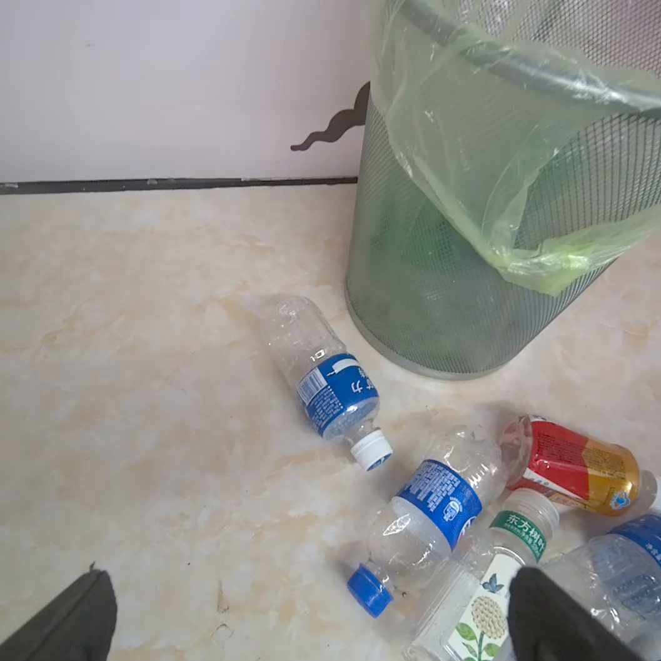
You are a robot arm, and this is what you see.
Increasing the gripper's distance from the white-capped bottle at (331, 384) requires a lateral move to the left.
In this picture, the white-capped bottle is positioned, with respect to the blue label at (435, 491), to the left.
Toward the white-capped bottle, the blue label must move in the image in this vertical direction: up.
